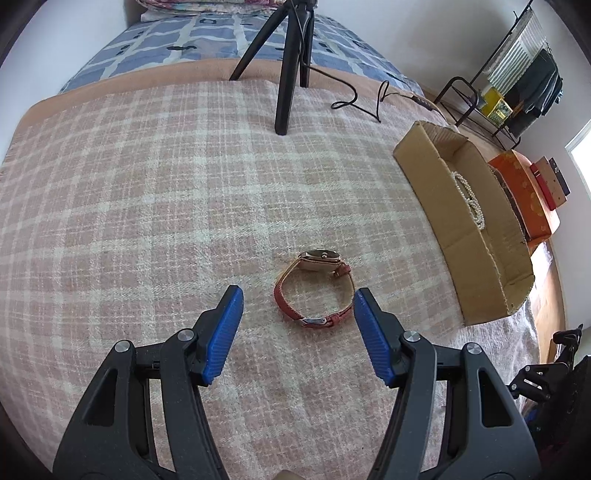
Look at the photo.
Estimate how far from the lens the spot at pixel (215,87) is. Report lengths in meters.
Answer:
0.253 m
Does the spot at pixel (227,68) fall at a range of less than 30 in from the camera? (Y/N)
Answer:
Y
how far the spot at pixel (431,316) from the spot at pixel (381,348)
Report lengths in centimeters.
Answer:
16.3 cm
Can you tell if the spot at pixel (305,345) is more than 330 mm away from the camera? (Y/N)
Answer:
N
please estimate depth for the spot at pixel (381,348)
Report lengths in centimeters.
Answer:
7.4 cm
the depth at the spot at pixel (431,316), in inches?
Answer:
7.5 in
